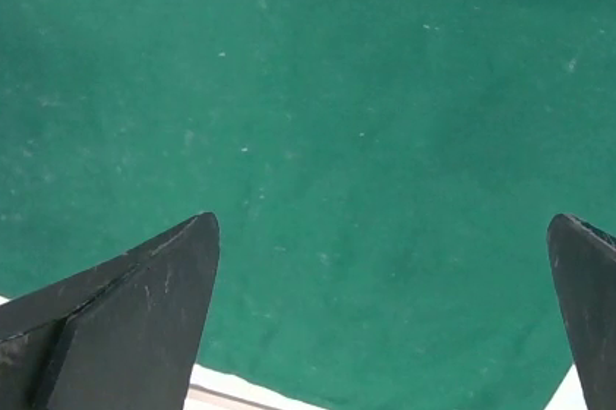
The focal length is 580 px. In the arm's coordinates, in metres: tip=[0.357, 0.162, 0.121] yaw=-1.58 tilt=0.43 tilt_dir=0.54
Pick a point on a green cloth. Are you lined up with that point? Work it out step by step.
Green cloth: at (391, 30)
Spot straight below the gripper: (443, 74)
Gap right in the picture ~ -0.021 m
Gap up in the picture ~ 0.017 m
Picture right, in the arm's axes = (cos(yaw), sin(yaw)) = (cos(-1.58), sin(-1.58)) = (-0.009, -1.000)
Picture up, in the arm's axes = (-sin(yaw), cos(yaw)) = (1.000, -0.009)
Move = gap right * picture right + gap up * picture up = -0.021 * (-0.009, -1.000) + 0.017 * (1.000, -0.009) = (0.017, 0.021) m
Goal = tip + move = (0.357, 0.162) + (0.017, 0.021) = (0.374, 0.183) m
Distance to move = sqrt(0.017**2 + 0.021**2) = 0.027 m
Lined up (within 0.02 m)? 0.027 >= 0.02, so no
